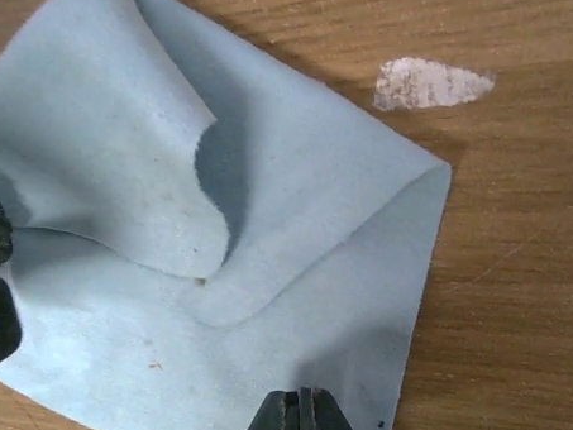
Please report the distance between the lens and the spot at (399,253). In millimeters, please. The depth is 84 millimeters.
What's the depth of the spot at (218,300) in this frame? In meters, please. It's roughly 0.099 meters from the lens.
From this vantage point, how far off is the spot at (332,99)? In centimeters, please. It's 8.6 centimeters away.
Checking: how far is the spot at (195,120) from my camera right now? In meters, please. I'd estimate 0.087 meters.
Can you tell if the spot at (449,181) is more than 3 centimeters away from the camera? Yes
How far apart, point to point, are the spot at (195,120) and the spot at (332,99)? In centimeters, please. It's about 2.4 centimeters.
